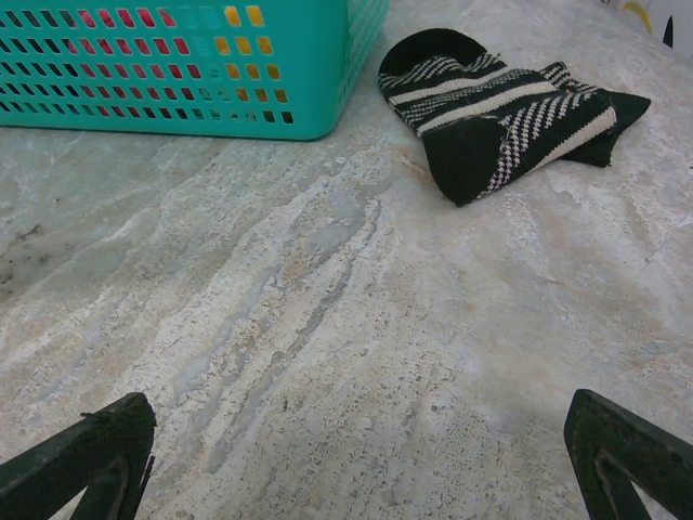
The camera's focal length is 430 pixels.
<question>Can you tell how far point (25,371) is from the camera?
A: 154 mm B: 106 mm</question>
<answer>A: 154 mm</answer>
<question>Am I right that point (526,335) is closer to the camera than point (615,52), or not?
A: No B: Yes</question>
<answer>B: Yes</answer>
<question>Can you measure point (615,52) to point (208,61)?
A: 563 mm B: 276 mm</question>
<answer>B: 276 mm</answer>
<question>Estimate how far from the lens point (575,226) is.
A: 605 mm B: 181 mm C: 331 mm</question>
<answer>B: 181 mm</answer>
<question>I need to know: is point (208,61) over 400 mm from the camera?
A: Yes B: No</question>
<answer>B: No</answer>
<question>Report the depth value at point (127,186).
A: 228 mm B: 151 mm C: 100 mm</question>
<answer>A: 228 mm</answer>
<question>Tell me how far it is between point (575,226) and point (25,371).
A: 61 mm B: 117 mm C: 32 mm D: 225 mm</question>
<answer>D: 225 mm</answer>
